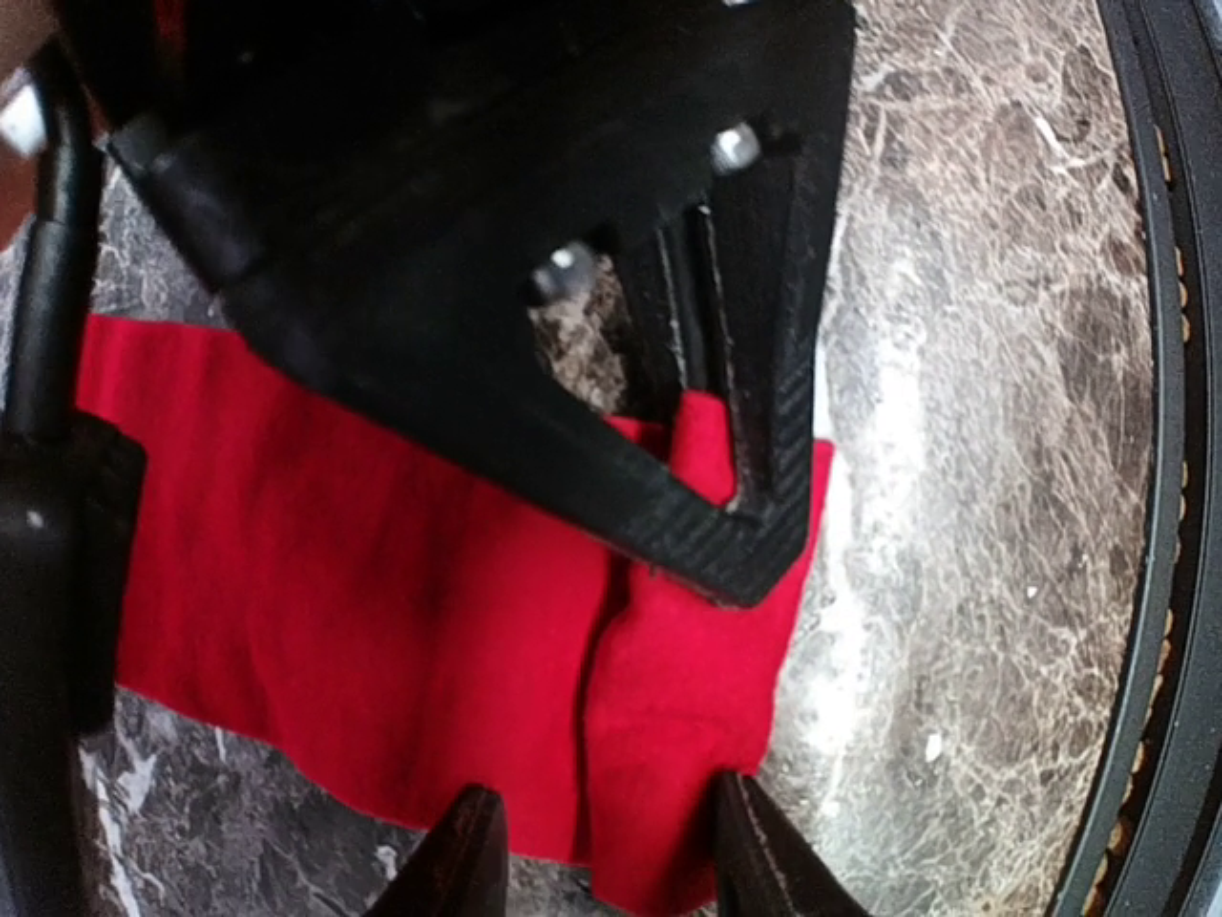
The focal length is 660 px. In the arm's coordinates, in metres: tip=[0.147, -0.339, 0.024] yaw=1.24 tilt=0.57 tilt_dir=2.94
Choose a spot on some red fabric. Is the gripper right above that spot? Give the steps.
Red fabric: at (346, 602)
Spot straight below the gripper: (609, 803)
Error right in the image ≈ -0.046 m
Error up in the image ≈ 0.030 m
Image right, in the arm's axes = (cos(yaw), sin(yaw)) = (cos(1.24), sin(1.24)) = (0.325, 0.946)
Image up, in the arm's axes = (-sin(yaw), cos(yaw)) = (-0.946, 0.325)
Move = error right × image right + error up × image up = -0.046 × (0.325, 0.946) + 0.030 × (-0.946, 0.325) = (-0.043, -0.034) m
New position = tip + move = (0.147, -0.339) + (-0.043, -0.034) = (0.104, -0.373) m
Length of the move = √((-0.043)² + (-0.034)²) = 0.055 m
Lined up (within 0.02 m)? 0.055 ≥ 0.02, so no
